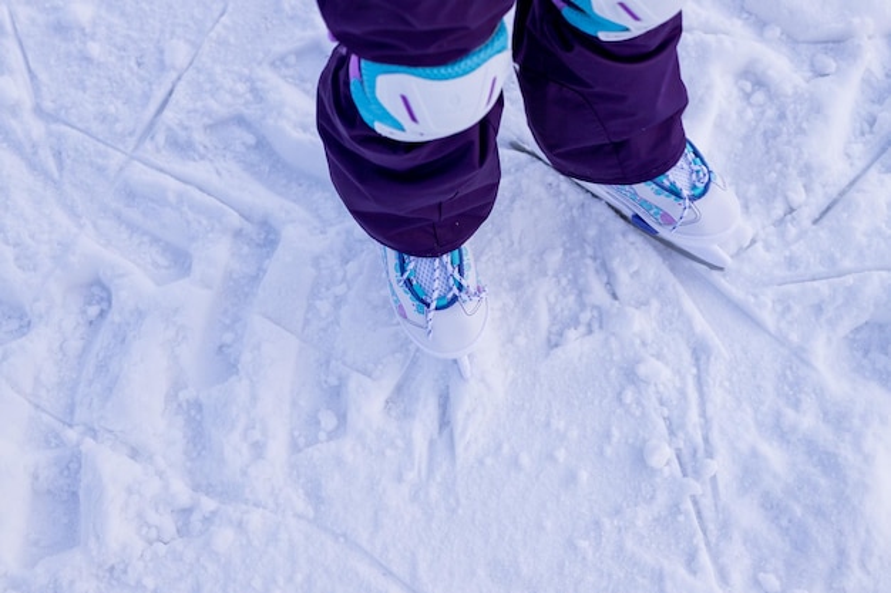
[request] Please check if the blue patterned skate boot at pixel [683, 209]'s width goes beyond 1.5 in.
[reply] yep
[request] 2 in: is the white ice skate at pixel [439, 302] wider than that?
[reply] yep
